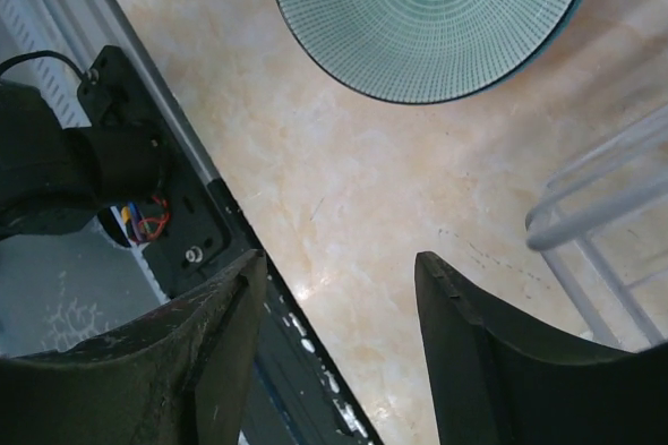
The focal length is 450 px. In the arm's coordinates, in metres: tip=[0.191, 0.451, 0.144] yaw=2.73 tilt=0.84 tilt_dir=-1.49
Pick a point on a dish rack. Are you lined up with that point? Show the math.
Dish rack: at (619, 224)
Where the gripper would land if lowered straight down: (445, 199)
Gap right in the image ~ 0.091 m
Gap up in the image ~ -0.006 m
Image right, in the arm's axes = (cos(yaw), sin(yaw)) = (cos(2.73), sin(2.73)) = (-0.916, 0.400)
Image up, in the arm's axes = (-sin(yaw), cos(yaw)) = (-0.400, -0.916)
Move = gap right * image right + gap up * image up = 0.091 * (-0.916, 0.400) + (-0.006) * (-0.400, -0.916) = (-0.081, 0.042) m
Target = tip + move = (0.191, 0.451) + (-0.081, 0.042) = (0.110, 0.493) m
Distance to move = sqrt((-0.081)**2 + 0.042**2) = 0.091 m
Lined up (within 0.02 m)? 0.091 >= 0.02, so no
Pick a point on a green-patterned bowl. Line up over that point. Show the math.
Green-patterned bowl: at (416, 9)
Where the gripper would land if lowered straight down: (445, 199)
Gap right in the image ~ 0.001 m
Gap up in the image ~ 0.093 m
Image right, in the arm's axes = (cos(yaw), sin(yaw)) = (cos(2.73), sin(2.73)) = (-0.916, 0.400)
Image up, in the arm's axes = (-sin(yaw), cos(yaw)) = (-0.400, -0.916)
Move = gap right * image right + gap up * image up = 0.001 * (-0.916, 0.400) + 0.093 * (-0.400, -0.916) = (-0.038, -0.085) m
Target = tip + move = (0.191, 0.451) + (-0.038, -0.085) = (0.153, 0.366) m
Distance to move = sqrt((-0.038)**2 + (-0.085)**2) = 0.093 m
Already lined up (within 0.02 m)? 0.093 >= 0.02, so no
